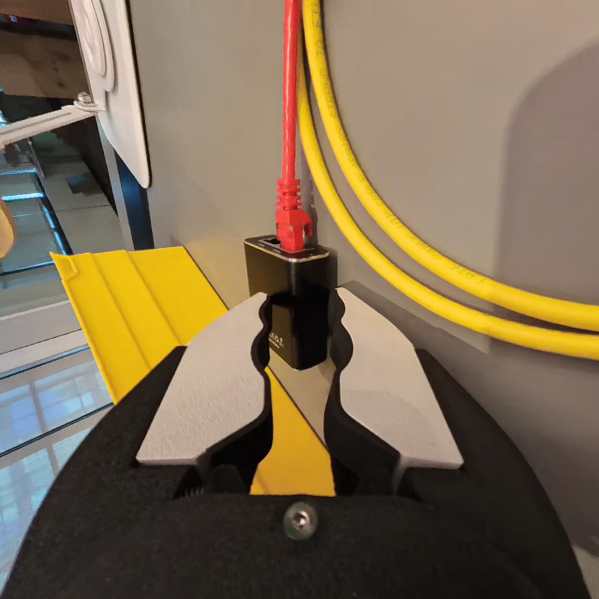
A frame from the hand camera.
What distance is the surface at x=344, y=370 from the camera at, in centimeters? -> That's 8.4 centimetres.
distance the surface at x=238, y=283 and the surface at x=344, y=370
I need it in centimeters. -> Just about 16.0 centimetres.
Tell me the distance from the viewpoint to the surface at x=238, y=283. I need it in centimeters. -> About 22.9 centimetres.
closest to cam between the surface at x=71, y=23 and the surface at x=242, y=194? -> The surface at x=242, y=194 is in front.
